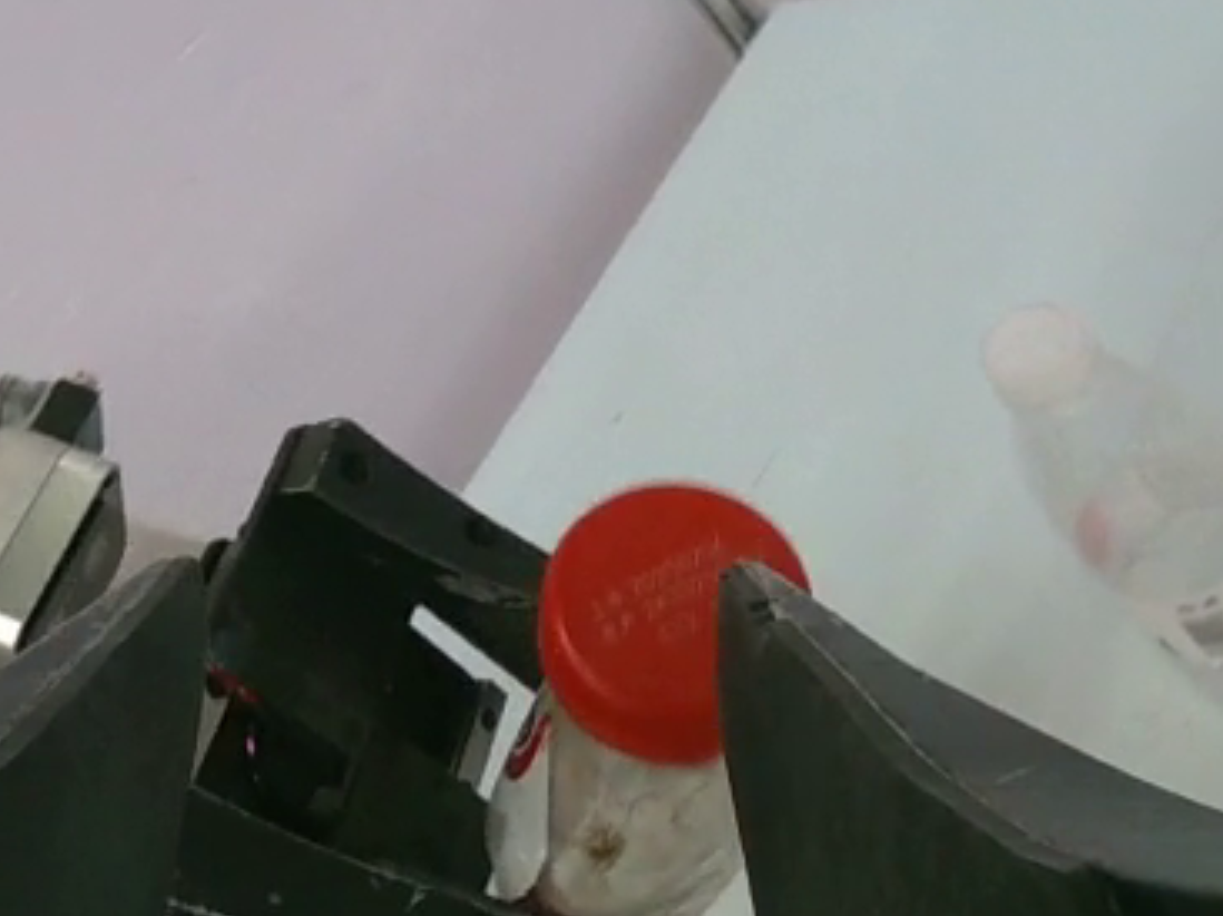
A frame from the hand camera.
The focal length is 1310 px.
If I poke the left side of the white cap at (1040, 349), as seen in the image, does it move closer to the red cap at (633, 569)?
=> no
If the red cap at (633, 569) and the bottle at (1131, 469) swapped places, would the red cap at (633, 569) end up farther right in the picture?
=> yes
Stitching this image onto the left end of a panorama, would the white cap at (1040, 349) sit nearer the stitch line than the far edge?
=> yes
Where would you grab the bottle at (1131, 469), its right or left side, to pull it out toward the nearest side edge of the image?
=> right
